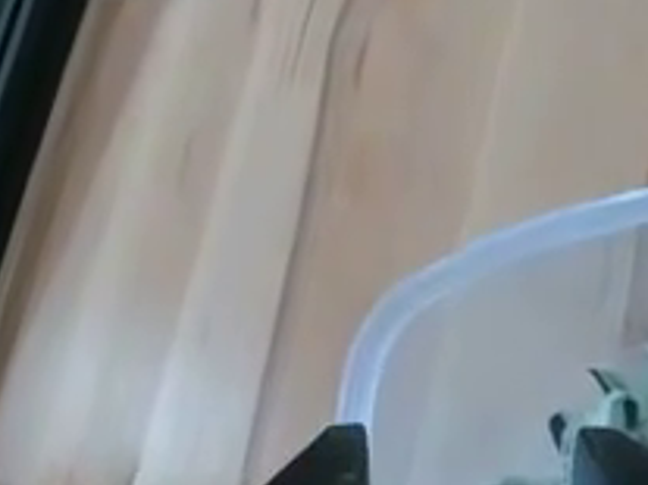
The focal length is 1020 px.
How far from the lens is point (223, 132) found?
0.305 m

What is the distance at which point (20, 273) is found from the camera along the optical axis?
347 mm

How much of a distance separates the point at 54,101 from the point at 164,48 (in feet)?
0.180

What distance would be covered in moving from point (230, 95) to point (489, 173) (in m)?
0.101

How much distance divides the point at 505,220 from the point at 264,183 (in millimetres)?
81

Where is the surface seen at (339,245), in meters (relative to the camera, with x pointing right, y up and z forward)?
(0.004, -0.001, 0.260)

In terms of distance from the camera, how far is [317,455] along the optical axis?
0.096 meters

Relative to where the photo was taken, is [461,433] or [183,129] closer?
[461,433]

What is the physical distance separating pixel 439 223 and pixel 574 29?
5.5cm

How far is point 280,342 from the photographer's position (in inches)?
10.27

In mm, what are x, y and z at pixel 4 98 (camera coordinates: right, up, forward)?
(-111, 50, 363)

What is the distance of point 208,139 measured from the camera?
1.010 feet

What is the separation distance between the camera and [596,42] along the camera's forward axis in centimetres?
23.1

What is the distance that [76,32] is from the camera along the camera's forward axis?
37.5 cm

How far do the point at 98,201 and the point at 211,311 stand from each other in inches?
2.87

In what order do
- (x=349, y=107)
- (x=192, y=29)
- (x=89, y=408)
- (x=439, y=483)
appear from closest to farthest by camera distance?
(x=439, y=483)
(x=349, y=107)
(x=89, y=408)
(x=192, y=29)

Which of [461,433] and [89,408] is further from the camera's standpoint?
[89,408]

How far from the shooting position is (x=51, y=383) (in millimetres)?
315

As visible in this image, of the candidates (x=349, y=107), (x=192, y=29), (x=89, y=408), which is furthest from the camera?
(x=192, y=29)

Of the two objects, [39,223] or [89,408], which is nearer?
[89,408]

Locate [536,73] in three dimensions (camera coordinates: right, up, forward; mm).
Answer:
(50, 40, 239)

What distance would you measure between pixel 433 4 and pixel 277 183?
64mm

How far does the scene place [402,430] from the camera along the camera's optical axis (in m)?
0.228
